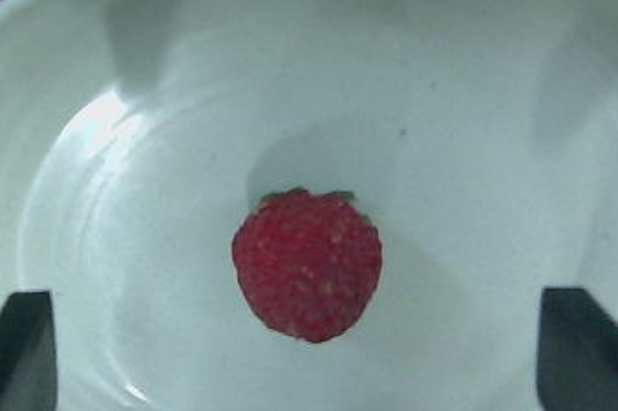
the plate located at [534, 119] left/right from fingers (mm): right by 49
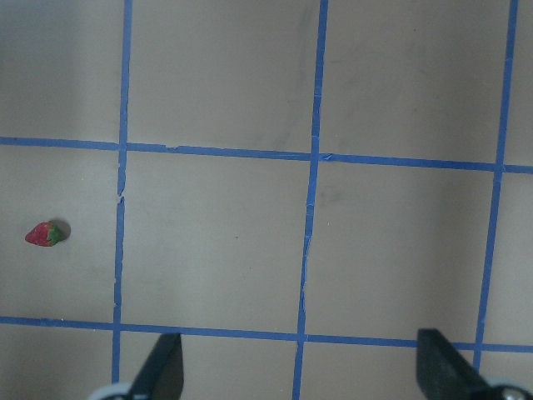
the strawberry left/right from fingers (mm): left by 286
